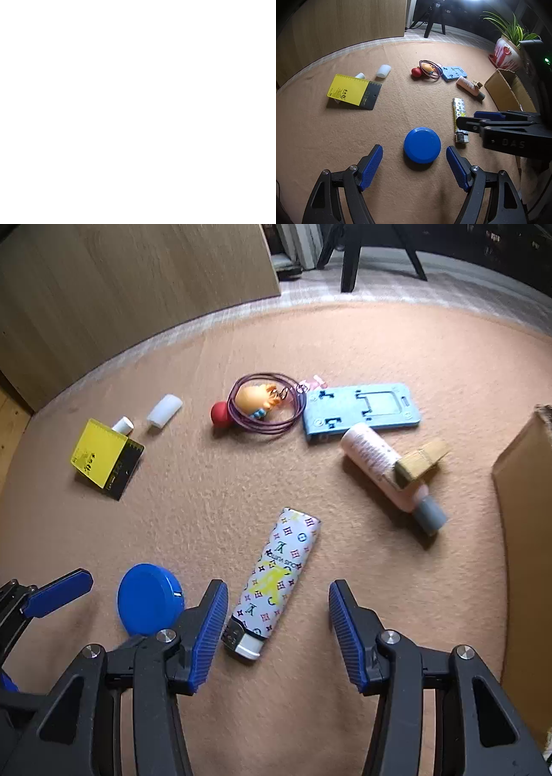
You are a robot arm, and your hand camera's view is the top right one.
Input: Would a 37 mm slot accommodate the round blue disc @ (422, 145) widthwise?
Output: no
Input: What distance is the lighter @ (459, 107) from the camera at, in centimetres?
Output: I'd say 17.7 cm.
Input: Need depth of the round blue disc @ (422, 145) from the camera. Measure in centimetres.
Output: Approximately 13.6 cm.
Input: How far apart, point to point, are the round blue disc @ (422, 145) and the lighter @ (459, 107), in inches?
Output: Looks like 3.8 in.
